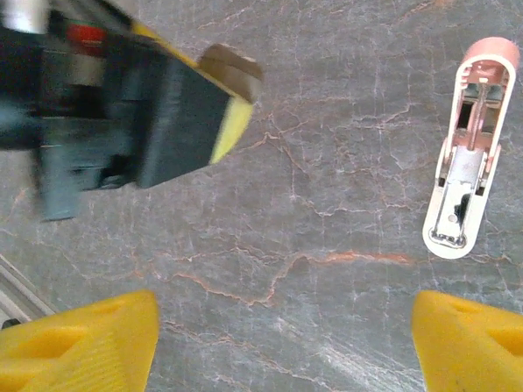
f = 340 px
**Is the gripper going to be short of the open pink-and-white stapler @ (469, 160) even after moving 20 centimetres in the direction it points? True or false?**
false

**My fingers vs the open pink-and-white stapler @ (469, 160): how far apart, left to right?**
right by 97 millimetres

